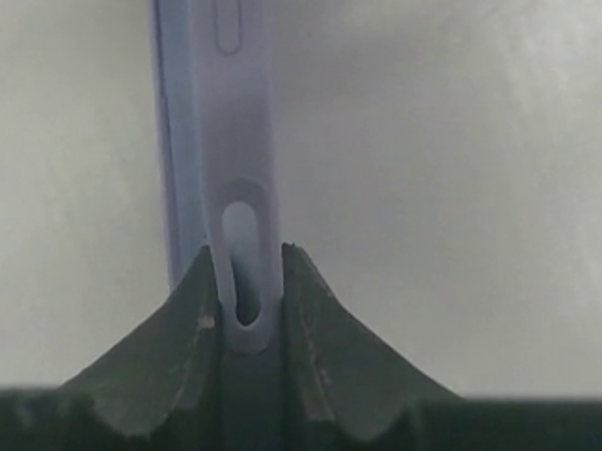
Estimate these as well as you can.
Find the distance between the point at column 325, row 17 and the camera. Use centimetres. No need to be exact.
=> About 17 cm
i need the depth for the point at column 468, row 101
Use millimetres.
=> About 173 mm
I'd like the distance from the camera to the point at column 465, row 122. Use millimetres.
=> About 175 mm
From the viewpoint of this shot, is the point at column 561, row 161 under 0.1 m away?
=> No
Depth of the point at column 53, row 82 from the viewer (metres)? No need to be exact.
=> About 0.19 m
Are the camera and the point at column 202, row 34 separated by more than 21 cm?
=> No
